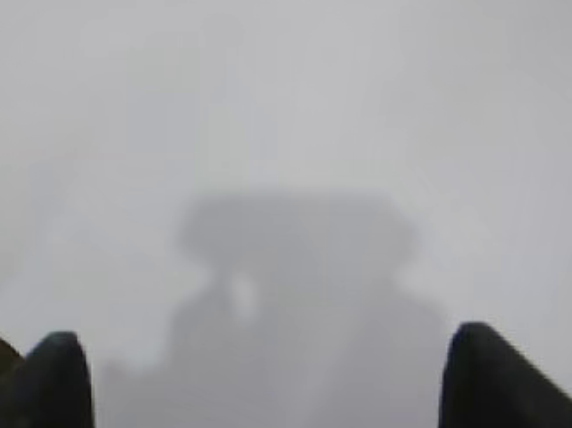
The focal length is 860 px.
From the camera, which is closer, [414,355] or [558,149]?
[414,355]

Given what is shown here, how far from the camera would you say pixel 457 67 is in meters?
0.36

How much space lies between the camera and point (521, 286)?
0.33 meters

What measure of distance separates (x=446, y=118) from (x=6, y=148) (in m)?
0.18

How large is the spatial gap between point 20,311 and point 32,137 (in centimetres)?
7.0

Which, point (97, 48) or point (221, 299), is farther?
point (97, 48)

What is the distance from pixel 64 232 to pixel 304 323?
0.320ft

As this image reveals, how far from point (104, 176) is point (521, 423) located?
0.27 m

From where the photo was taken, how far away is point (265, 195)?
1.098ft

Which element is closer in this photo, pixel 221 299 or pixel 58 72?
pixel 221 299

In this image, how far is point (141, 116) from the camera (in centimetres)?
34.4

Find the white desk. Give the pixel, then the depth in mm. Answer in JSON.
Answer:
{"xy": [295, 53], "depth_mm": 356}

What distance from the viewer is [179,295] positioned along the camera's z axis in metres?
0.32

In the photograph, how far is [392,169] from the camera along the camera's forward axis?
340mm

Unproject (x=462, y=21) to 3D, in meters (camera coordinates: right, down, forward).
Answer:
(0.074, -0.081, 0.364)

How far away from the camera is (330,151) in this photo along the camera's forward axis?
0.34 m

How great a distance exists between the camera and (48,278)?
0.32m

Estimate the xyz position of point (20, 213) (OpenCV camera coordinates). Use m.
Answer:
(-0.102, 0.000, 0.329)
